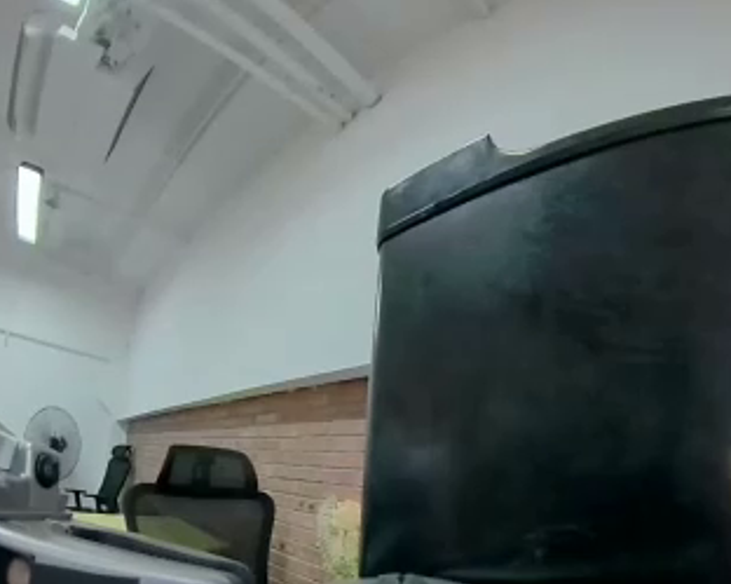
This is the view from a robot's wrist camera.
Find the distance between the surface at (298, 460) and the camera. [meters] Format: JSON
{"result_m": 1.322}
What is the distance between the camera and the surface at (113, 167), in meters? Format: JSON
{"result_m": 2.697}
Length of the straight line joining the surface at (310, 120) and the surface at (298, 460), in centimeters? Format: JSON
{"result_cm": 201.8}
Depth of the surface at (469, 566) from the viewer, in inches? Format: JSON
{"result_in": 3.4}
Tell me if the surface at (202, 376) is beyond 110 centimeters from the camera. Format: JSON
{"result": true}
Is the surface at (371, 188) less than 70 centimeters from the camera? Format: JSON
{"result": false}
